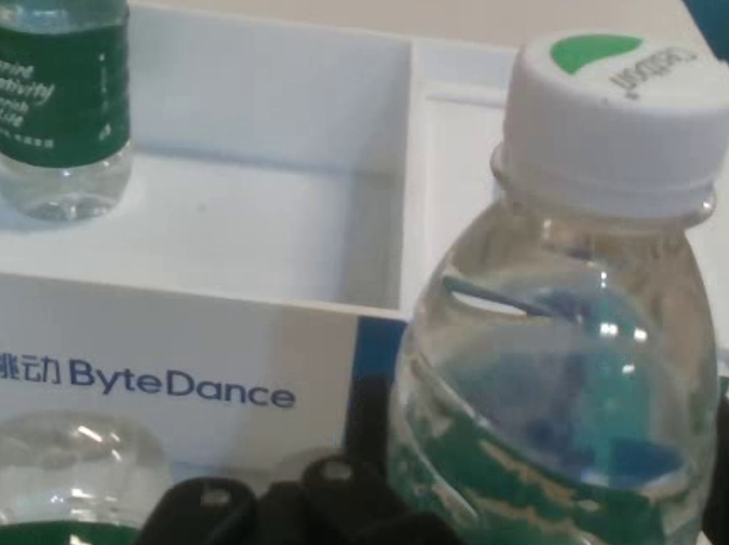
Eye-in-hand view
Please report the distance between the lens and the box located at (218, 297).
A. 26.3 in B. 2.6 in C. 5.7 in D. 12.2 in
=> D. 12.2 in
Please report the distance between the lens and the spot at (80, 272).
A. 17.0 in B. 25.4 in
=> A. 17.0 in
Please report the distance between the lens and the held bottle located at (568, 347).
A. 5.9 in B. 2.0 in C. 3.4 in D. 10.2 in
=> A. 5.9 in
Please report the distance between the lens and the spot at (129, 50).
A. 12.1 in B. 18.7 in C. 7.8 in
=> B. 18.7 in
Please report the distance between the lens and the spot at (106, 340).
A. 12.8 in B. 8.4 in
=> A. 12.8 in
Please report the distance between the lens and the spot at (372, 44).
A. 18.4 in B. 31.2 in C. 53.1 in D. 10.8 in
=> A. 18.4 in
